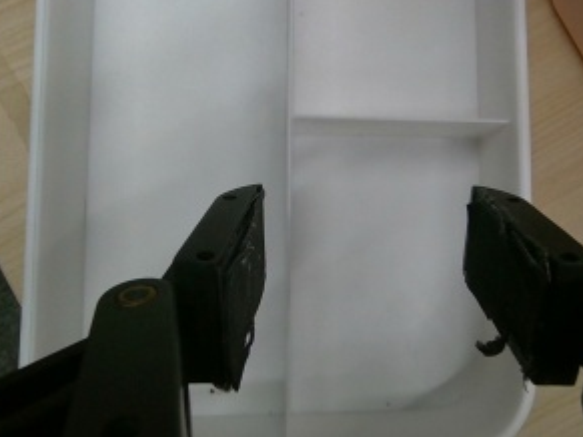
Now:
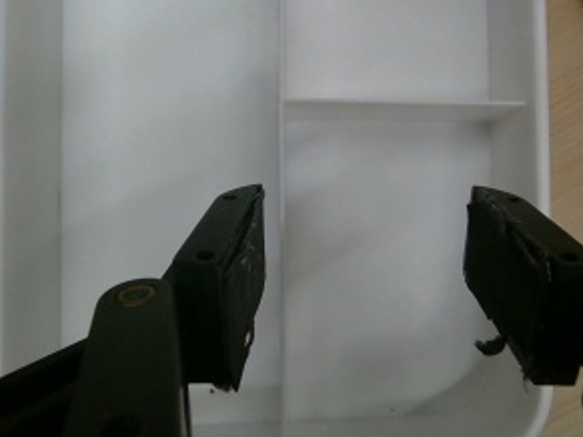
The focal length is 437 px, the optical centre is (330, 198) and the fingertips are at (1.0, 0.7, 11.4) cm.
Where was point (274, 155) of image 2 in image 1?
[282, 163]
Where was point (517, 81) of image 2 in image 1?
[502, 101]
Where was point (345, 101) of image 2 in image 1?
[348, 117]
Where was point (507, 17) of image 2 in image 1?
[493, 43]
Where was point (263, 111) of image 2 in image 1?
[272, 125]
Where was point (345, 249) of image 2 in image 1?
[347, 251]
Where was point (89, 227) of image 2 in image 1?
[111, 225]
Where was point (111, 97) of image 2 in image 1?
[134, 109]
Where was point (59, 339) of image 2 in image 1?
[80, 332]
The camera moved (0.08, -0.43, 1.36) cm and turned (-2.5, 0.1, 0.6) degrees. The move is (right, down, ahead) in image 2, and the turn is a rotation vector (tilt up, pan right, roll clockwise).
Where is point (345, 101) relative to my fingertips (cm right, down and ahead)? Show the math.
In image 1: (348, 117)
Lens distortion: small
Corrected for the turn = (348, 117) rotated by (2.5, -0.1, -0.6) degrees = (346, 97)
Parallax in y = 97 - 101 = -4 px, too small to triangulate
Estimated depth ~ 14.1 cm
Right of the camera = (x - centre x) * depth / focal length = (345 - 330) * 14.1 / 437 = 0.5 cm
Down from the camera = (y - centre y) * depth / focal length = (101 - 198) * 14.1 / 437 = -3.1 cm
Offset = (right, down, depth) - fingertips = (0.5, -3.1, 14.1) - (1.0, 0.7, 11.4) = (-0.5, -3.8, 2.7) cm
Would closing now pinch that exact spot? no
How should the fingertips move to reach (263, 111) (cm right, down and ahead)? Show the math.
In image 1: (272, 125)
Lens distortion: small
Corrected for the turn = (272, 125) rotated by (2.5, -0.1, -0.6) degrees = (270, 106)
Parallax in x = 270 - 263 = 7 px, too small to triangulate
Estimated depth ~ 15.0 cm
Right of the camera = (x - centre x) * depth / focal length = (263 - 330) * 15.0 / 437 = -2.3 cm
Down from the camera = (y - centre y) * depth / focal length = (111 - 198) * 15.0 / 437 = -3.0 cm
Offset = (right, down, depth) - fingertips = (-2.3, -3.0, 15.0) - (1.0, 0.7, 11.4) = (-3.3, -3.7, 3.6) cm
Would closing now pinch that exact spot? no
